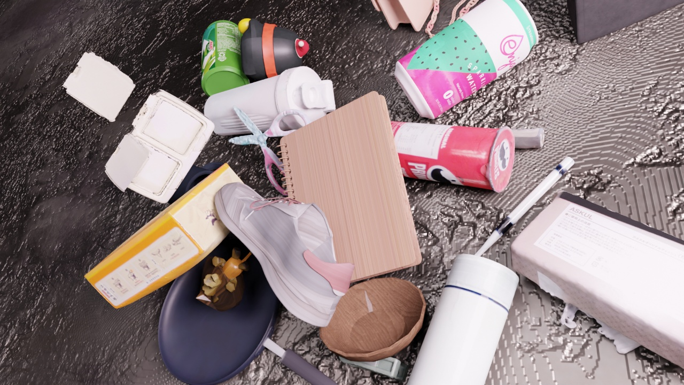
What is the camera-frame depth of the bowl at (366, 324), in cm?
52.3
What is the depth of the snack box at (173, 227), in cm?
66.6
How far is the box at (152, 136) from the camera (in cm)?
64.6
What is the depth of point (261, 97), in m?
0.72
